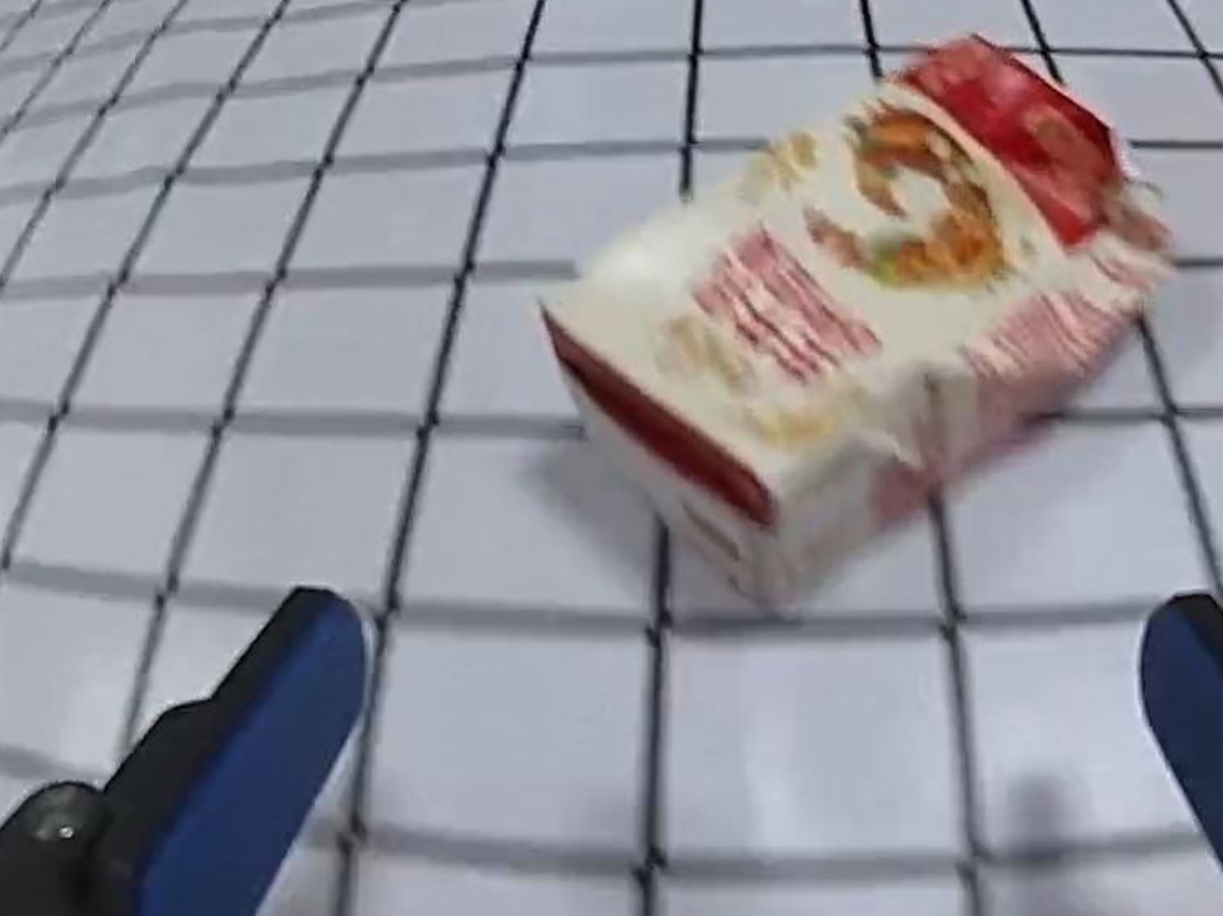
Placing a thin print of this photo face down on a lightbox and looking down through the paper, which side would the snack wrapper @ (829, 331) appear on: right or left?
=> left
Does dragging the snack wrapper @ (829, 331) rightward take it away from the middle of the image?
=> yes
